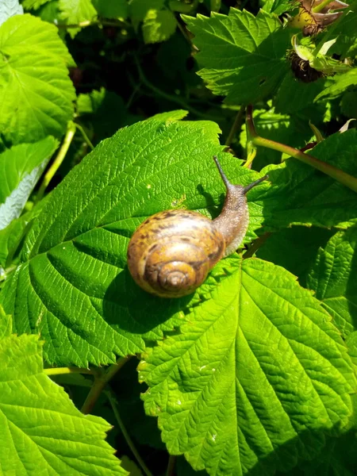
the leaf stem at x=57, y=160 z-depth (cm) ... 19.9
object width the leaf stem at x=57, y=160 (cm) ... 0.2
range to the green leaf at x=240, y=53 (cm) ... 16.1
